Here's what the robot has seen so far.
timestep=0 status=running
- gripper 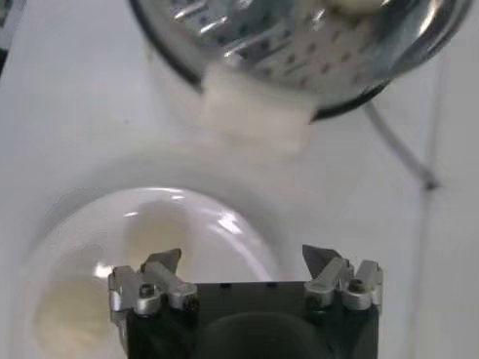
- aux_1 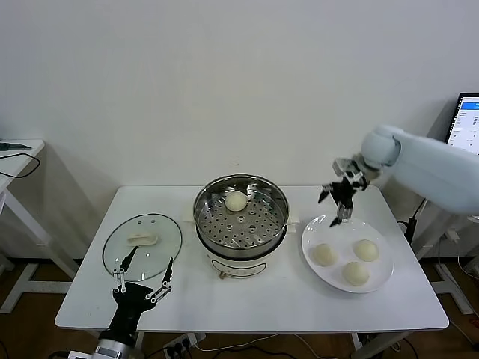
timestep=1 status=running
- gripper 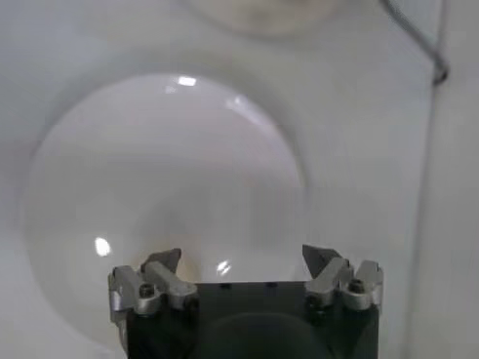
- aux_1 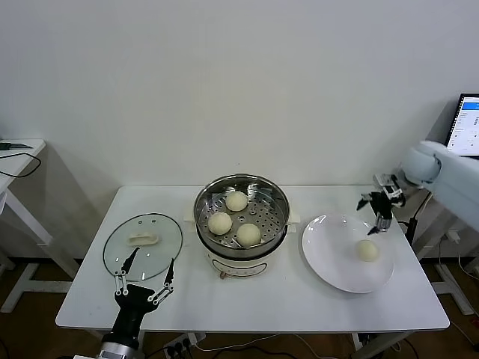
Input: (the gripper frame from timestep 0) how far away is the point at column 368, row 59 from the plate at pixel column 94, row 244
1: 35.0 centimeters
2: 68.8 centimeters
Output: 1
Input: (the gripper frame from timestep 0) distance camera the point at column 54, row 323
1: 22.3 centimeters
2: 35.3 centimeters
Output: 2
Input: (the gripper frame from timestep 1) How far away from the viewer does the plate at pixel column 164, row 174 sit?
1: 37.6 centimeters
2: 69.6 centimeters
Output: 1
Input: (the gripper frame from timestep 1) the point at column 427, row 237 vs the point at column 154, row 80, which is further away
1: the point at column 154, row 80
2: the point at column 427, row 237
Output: 2
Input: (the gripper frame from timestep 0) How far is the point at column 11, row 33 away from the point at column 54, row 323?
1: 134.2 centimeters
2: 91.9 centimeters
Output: 2
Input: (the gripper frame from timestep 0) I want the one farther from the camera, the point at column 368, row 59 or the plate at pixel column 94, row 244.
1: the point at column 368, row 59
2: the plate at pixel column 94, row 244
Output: 2
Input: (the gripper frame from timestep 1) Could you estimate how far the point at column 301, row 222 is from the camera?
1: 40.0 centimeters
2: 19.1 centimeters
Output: 1
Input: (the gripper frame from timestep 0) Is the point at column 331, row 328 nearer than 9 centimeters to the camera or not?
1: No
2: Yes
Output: 1
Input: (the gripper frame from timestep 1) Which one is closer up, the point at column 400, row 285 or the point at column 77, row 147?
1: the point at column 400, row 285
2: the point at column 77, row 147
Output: 2
